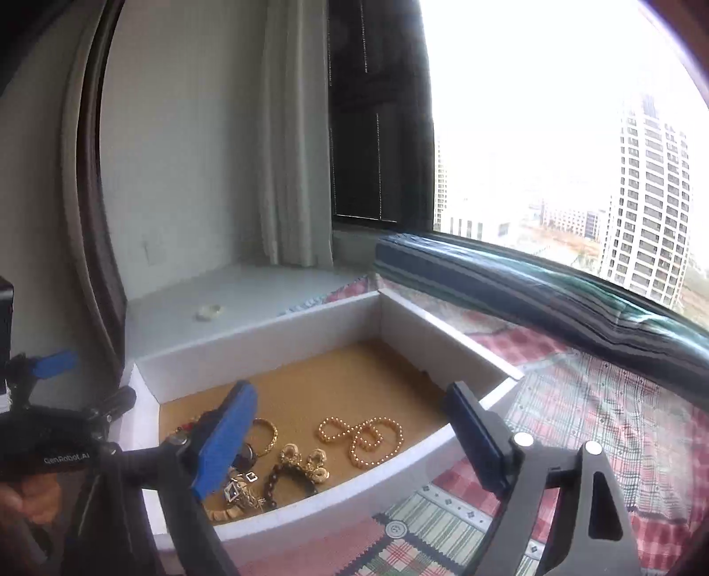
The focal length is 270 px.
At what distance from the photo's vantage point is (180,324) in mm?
595

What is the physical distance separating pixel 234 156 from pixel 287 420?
101.0cm

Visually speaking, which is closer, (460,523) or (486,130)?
(460,523)

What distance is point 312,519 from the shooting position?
0.497 feet

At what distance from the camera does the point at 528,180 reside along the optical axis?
0.553 meters

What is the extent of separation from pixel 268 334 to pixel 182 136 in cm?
90.0

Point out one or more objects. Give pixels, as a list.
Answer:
- plaid quilt [598,408]
- black bracelet [288,483]

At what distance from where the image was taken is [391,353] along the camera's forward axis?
0.462m

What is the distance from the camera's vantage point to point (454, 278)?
63.6cm

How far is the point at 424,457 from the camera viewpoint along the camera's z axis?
0.620 ft

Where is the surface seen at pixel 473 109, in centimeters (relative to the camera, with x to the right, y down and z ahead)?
(36.3, -57.5, 57.9)

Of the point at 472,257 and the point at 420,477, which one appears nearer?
the point at 420,477

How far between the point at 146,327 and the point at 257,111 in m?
0.815

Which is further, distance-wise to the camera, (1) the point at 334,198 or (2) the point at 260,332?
(1) the point at 334,198

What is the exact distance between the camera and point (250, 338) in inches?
16.00

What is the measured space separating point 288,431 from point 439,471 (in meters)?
0.193

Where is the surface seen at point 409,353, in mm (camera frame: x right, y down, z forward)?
(98, 79, 438)

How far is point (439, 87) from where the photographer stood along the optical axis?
618 millimetres
